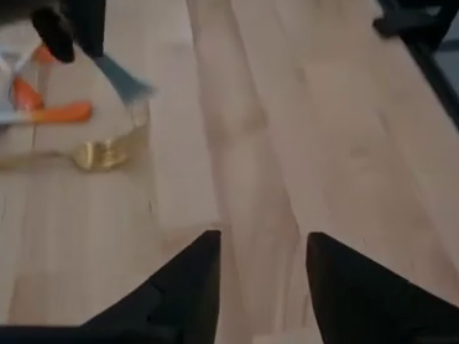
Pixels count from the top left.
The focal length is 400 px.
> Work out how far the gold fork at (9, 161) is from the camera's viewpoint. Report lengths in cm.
30 cm
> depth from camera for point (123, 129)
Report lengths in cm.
32 cm
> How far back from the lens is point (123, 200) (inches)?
11 in
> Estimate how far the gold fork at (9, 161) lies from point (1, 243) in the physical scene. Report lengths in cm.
7 cm
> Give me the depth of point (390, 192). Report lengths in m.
0.29 m
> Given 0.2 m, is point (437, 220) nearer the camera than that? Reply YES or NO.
NO
